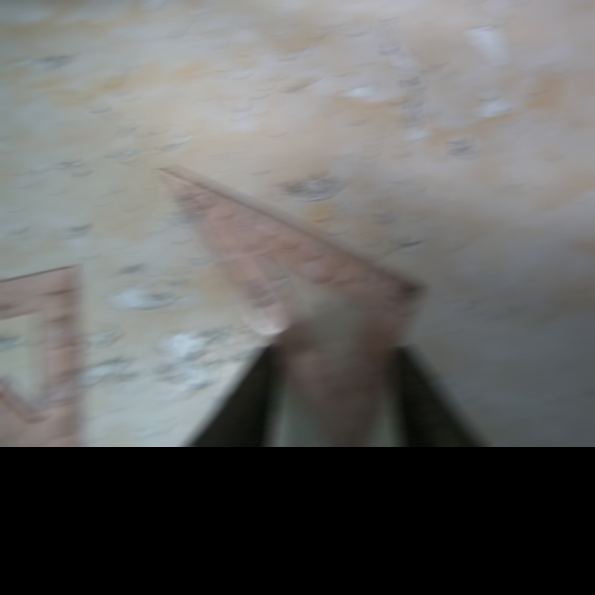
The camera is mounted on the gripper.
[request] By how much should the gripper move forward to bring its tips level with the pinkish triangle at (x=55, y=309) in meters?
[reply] Estimated 0.011 meters.
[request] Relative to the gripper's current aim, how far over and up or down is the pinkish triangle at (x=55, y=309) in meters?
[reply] Needs 0.112 meters to the left and 0.012 meters up to point at the pinkish triangle at (x=55, y=309).
